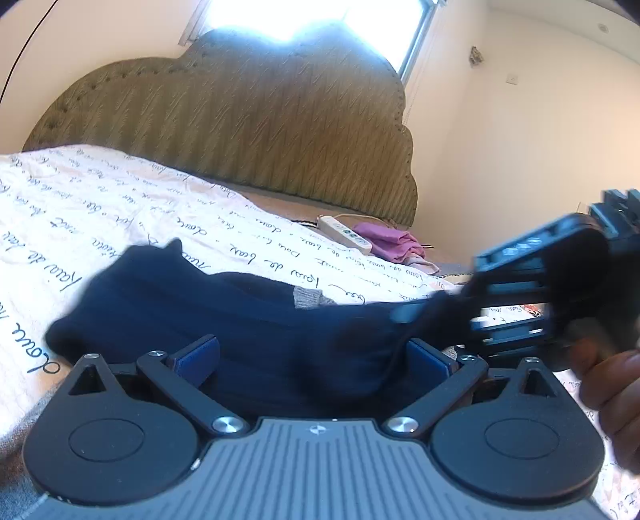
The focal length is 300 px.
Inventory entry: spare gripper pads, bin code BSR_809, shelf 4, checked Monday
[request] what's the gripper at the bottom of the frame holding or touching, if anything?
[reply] dark navy fabric
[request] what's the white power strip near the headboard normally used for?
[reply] It's used to plug several electrical devices into one outlet.
[request] Does pixel (x=246, y=217) appear closer to the camera than pixel (x=253, y=60) in this picture? (Y/N)
[reply] Y
[request] How far does the camera sit from pixel (x=298, y=93)? Report lengths in metres.
[reply] 1.010
[request] Which one is closer to the lens, pixel (x=164, y=73) or the bed at (x=119, y=192), in this image?
[reply] bed at (x=119, y=192)
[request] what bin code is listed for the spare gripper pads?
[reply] The bin code is BSR_809.
[request] What's the depth of pixel (x=301, y=177) in this frame? Report lengths in metres.
[reply] 1.231
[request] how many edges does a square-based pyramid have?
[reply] 8 edges
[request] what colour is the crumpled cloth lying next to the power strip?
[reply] The crumpled cloth is purple.
